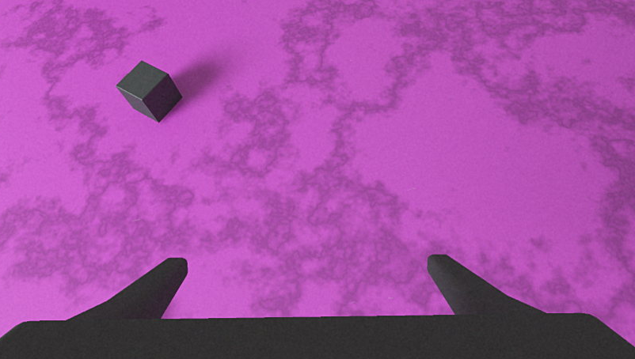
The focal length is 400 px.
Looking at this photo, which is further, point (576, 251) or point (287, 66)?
point (287, 66)

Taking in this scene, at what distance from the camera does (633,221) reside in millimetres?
227

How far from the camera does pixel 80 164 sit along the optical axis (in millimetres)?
279

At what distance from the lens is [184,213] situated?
254 millimetres

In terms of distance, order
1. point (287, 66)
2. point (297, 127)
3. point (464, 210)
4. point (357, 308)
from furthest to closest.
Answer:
point (287, 66)
point (297, 127)
point (464, 210)
point (357, 308)

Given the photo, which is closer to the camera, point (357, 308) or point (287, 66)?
point (357, 308)

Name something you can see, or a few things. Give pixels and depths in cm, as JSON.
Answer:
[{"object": "cube", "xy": [150, 91], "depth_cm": 26.9}]

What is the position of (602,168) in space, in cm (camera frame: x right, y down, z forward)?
(17.1, -0.7, 24.3)

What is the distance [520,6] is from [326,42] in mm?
150

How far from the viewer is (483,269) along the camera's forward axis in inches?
8.73

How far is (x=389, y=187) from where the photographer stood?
24.9cm

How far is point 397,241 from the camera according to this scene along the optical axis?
0.23m

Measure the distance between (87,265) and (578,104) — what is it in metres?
0.33

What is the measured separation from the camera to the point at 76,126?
294 millimetres

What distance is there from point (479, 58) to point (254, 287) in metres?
0.22

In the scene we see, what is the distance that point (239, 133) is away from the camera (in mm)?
279

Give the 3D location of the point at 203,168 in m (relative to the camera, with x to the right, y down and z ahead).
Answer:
(-0.077, -0.007, 0.268)

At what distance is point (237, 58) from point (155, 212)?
0.440 ft
